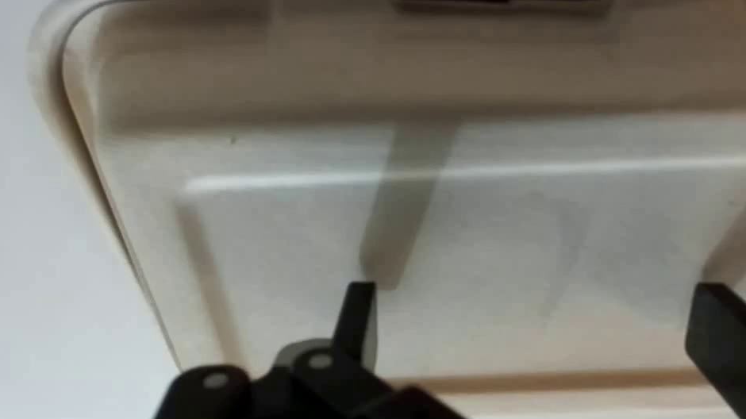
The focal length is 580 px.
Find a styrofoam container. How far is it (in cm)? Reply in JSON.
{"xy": [528, 159], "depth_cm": 13.5}
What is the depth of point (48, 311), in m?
0.263
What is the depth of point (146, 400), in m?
0.304
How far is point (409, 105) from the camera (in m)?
0.131
